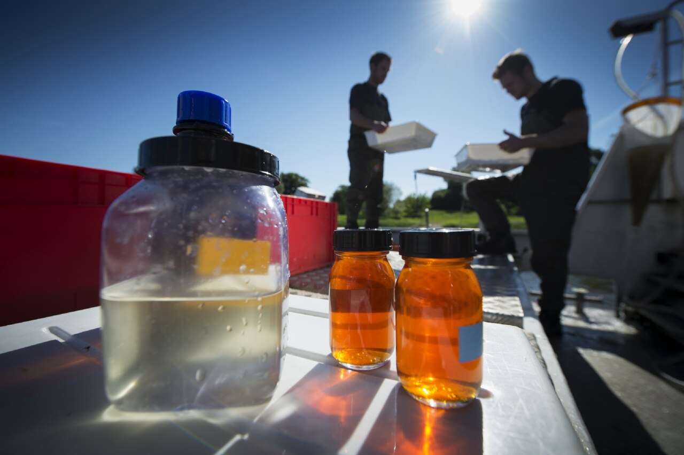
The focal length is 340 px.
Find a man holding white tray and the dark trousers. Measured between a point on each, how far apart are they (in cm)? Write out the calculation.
Man holding white tray: at (539, 178), depth ≈ 206.4 cm
Dark trousers: at (539, 230), depth ≈ 204.5 cm
Offset across the image ≈ 31.1 cm
Depth offset = 206.4 - 204.5 = 1.9 cm
Straight-line distance = sqrt(offset across the image^2 + depth offset^2) = sqrt(31.1^2 + 1.9^2) = 31.2 cm
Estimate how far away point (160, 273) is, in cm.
65.4
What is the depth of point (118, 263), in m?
0.65
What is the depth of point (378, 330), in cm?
74.4
